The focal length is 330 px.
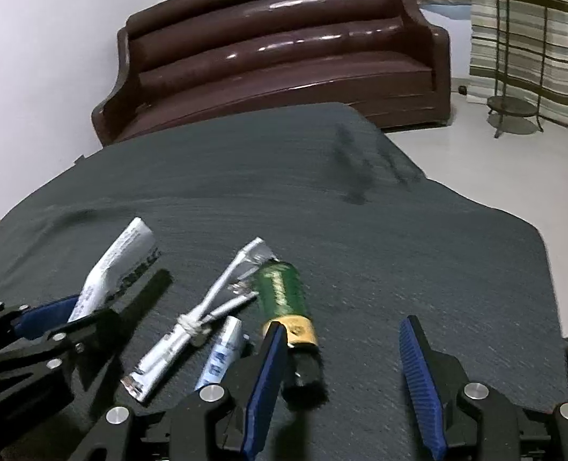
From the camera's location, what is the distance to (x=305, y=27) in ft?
5.64

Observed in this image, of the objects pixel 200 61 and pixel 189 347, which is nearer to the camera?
pixel 189 347

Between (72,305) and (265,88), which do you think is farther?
(265,88)

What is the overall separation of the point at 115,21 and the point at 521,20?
2.47 meters

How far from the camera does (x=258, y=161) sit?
35.8 centimetres

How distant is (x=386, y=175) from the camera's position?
329mm

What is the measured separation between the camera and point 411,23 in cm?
144.2

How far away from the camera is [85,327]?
15.5cm

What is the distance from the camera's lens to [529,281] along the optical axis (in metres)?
0.14

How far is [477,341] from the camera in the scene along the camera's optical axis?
126 millimetres

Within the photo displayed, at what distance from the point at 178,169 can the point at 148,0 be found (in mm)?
2334

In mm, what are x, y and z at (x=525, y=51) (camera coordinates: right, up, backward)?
(1231, 1011, -1217)

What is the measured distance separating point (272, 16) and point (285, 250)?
1964 mm

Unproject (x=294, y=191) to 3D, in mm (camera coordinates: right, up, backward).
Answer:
(9, 36, -305)

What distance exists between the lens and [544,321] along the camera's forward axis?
12.0 cm

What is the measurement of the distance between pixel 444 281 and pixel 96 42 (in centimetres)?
238.2
